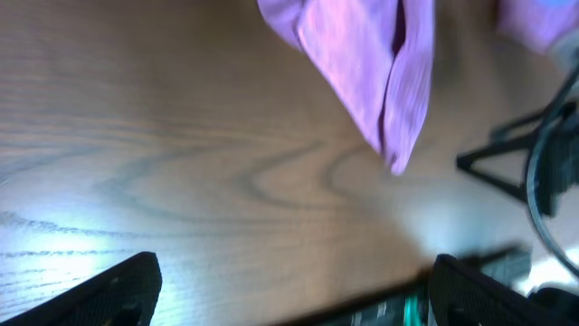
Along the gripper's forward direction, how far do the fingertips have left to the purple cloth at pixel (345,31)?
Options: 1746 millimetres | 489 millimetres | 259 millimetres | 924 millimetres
259 millimetres

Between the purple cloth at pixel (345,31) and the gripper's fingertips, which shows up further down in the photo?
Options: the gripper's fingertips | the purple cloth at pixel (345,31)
the gripper's fingertips

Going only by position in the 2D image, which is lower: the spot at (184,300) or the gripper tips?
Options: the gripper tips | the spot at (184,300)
the spot at (184,300)

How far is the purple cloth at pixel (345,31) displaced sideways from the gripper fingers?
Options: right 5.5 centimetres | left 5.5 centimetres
right 5.5 centimetres

